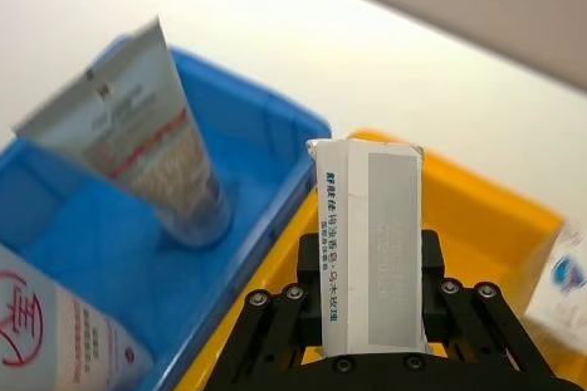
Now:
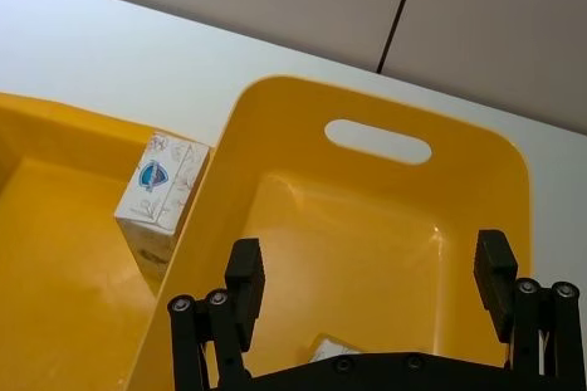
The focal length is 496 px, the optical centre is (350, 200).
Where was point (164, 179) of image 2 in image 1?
[581, 281]
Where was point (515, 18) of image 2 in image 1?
out of view
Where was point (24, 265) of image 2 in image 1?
hidden
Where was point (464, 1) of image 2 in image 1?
out of view
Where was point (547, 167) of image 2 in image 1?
out of view
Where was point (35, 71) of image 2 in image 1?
[377, 109]
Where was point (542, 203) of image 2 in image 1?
out of view
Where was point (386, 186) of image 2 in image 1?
out of view
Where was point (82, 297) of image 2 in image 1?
hidden
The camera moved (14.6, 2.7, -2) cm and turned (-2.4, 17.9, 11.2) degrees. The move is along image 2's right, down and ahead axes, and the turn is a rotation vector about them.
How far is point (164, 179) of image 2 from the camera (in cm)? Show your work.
Same point in image 1: (581, 281)
Lens distortion: small
With the camera's turn undone = (581, 281) rotated by (2.4, -17.9, -11.2) degrees = (420, 226)
Shift in x = 420 − 164 = 256 px
Pixels from centre = 420 − 350 = 70 px
Depth = (focal length × move right − pixels from centre × move ahead) ÷ shift = (496 × 14.6 − 70 × (-2)) ÷ 256 = (7241.6 − (-140)) ÷ 256 = 7381.6 ÷ 256 = 28.8 cm
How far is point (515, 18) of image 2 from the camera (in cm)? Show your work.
Same point in image 1: out of view, so can't triangulate
Depth ≈ 41.1 cm
